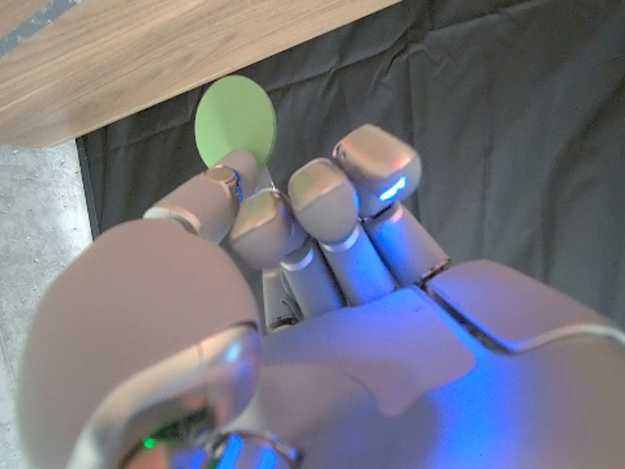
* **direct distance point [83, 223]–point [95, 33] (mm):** 565
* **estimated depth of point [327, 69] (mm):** 511
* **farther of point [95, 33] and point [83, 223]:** point [83, 223]
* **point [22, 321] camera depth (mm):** 591
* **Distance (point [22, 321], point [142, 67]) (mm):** 580
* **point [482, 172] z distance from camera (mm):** 493
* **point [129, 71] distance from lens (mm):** 453
